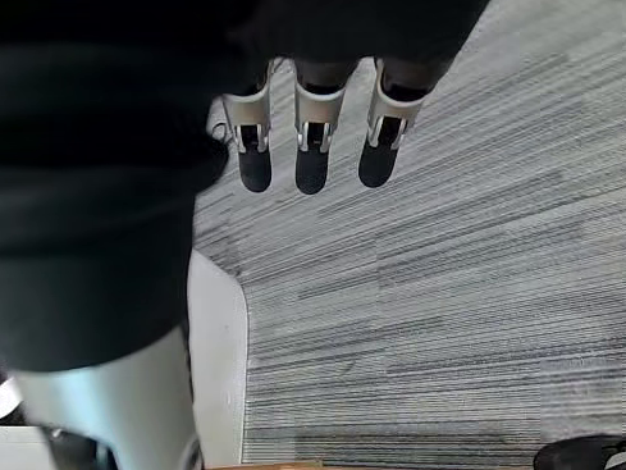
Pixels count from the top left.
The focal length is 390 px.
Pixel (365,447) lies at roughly 70.6 centimeters from the camera.
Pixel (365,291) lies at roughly 81.2 centimeters from the camera.
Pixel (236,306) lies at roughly 95.4 centimeters from the camera.
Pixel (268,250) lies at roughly 100.6 centimeters from the camera.
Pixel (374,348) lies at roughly 76.0 centimeters from the camera.
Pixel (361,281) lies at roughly 82.6 centimeters from the camera.
